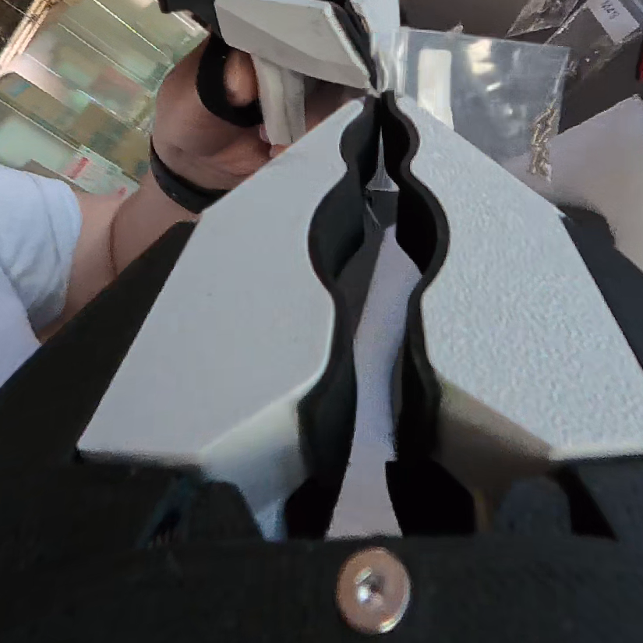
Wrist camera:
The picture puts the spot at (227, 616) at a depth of 2.3 inches.
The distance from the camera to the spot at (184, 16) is 163.2 inches.
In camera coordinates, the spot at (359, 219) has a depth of 4.4 inches.
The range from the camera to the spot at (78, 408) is 3.0 inches.
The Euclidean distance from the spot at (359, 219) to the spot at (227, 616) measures 2.7 inches.
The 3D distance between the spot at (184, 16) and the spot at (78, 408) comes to 185.8 inches.
